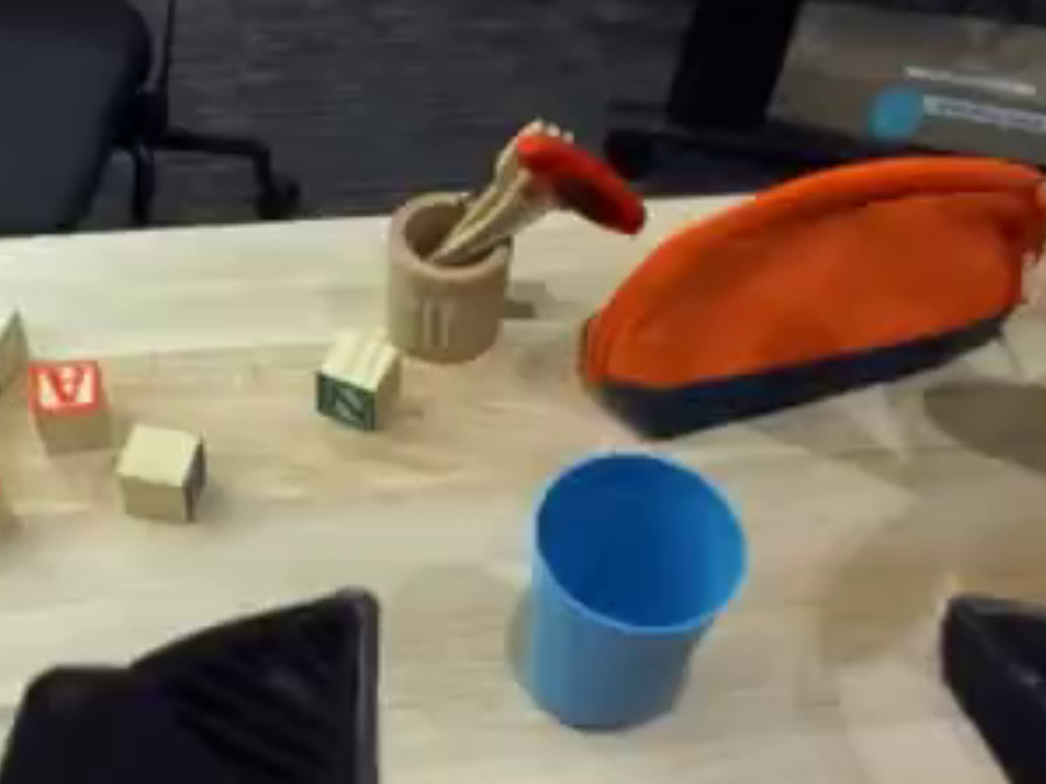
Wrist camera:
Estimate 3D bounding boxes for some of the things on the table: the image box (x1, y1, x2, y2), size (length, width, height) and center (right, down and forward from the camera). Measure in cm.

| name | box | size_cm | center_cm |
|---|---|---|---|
| blue plastic cup | [521, 452, 745, 732] | [7.6, 7.5, 10.4] | [3.7, 8.4, 49.4] |
| wooden alphabet block | [115, 427, 206, 522] | [3.7, 2.8, 3.1] | [-15.9, 3.9, 55.0] |
| wooden alphabet block | [28, 360, 115, 455] | [3.3, 3.1, 3.2] | [-20.7, 0.8, 56.8] |
| wooden alphabet block | [315, 332, 399, 430] | [3.5, 3.2, 3.2] | [-7.6, -0.3, 59.7] |
| small wooden cup | [385, 192, 511, 364] | [6.0, 5.0, 5.7] | [-4.2, -4.9, 62.4] |

